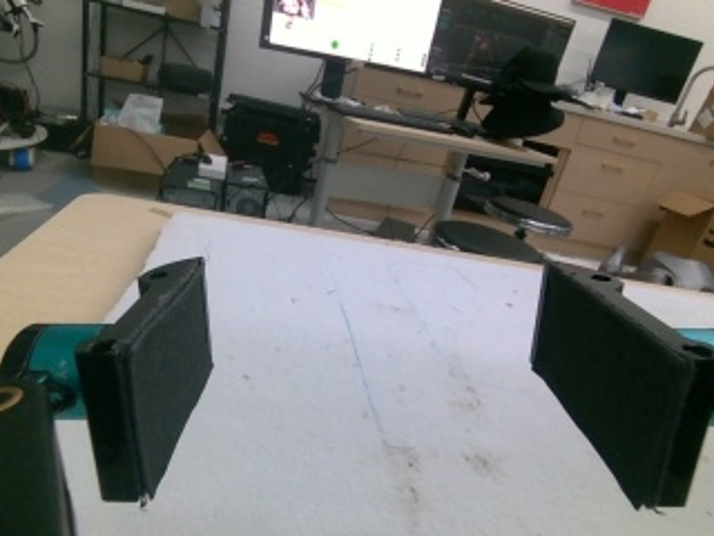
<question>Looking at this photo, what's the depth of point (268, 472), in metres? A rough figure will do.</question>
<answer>0.2</answer>
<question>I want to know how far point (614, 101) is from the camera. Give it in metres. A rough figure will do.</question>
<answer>3.2</answer>
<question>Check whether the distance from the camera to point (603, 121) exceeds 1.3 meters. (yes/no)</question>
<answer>yes</answer>
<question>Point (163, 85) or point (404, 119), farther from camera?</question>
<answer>point (163, 85)</answer>
